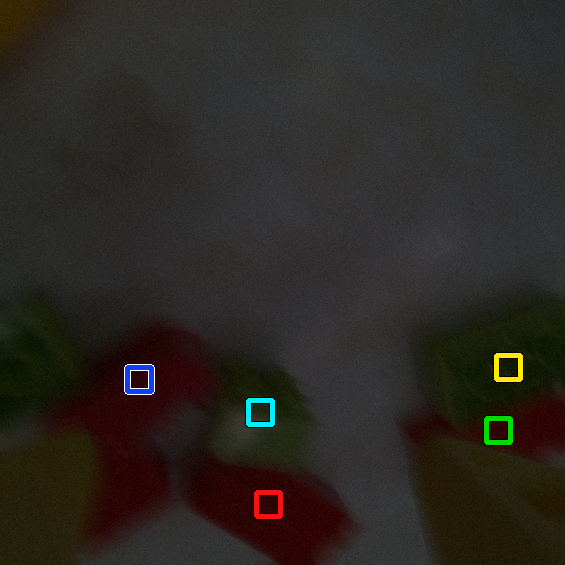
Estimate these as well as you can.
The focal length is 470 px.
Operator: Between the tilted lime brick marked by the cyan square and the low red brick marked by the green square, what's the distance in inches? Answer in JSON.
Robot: {"value_in": 4.2}
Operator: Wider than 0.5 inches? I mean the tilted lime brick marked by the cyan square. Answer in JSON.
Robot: {"value": true}
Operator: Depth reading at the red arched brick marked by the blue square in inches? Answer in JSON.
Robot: {"value_in": 5.4}
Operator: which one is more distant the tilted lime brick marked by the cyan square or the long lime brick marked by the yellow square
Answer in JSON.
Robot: {"value": "long lime brick"}
